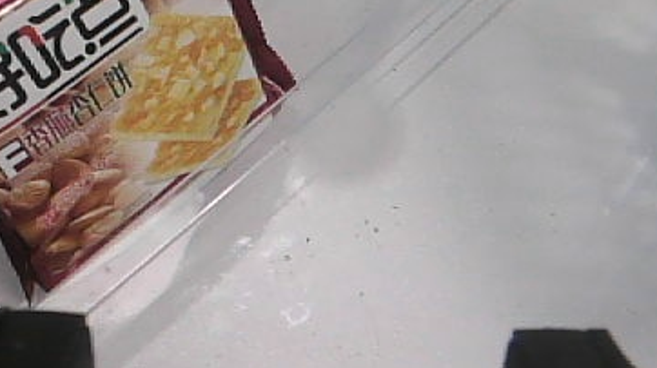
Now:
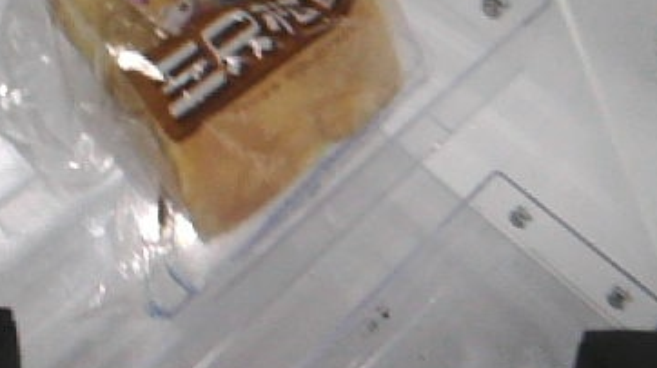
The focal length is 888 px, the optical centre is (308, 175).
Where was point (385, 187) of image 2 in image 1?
out of view
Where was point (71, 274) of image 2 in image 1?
out of view
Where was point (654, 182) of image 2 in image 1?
out of view
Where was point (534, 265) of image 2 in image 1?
out of view
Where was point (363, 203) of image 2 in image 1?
out of view
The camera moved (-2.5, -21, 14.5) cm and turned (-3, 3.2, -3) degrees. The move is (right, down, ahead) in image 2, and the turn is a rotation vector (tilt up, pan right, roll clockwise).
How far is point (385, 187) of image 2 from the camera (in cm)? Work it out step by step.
In image 1: out of view, so can't triangulate
Depth by eye ≈ 36.6 cm
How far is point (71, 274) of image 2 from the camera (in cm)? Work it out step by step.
In image 1: out of view, so can't triangulate
Depth by eye ≈ 34.3 cm
